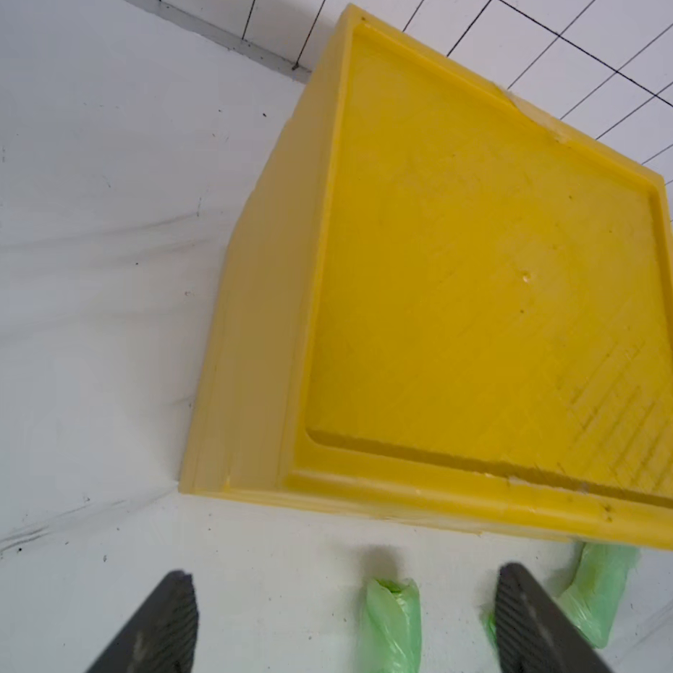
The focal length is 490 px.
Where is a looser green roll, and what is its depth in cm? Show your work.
Pixel: (391, 619)
Endpoints: (359, 660), (420, 661)
Span in the image = sqrt((420 - 359)^2 + (661 - 660)^2) = 61 px
True span: about 4.1 cm
Distance = focal length * true span / span in the image = 490 * 4.1 / 61 = 32.9 cm
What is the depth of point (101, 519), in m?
0.30
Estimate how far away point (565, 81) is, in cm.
50.3
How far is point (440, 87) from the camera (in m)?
0.22
